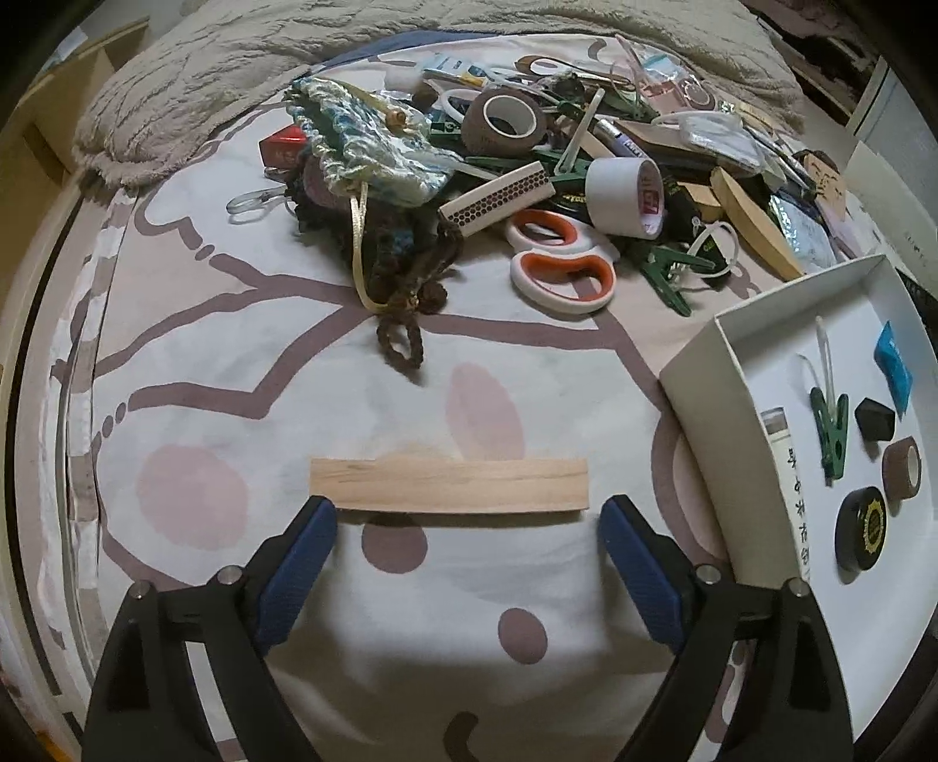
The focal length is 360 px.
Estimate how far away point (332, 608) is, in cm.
10.6
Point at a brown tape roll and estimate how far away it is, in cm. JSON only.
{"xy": [503, 109], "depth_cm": 14.5}
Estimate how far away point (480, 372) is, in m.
0.14
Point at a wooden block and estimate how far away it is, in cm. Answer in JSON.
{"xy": [396, 485], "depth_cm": 11.8}
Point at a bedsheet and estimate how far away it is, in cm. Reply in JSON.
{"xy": [454, 639], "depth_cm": 10.4}
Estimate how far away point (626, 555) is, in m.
0.09
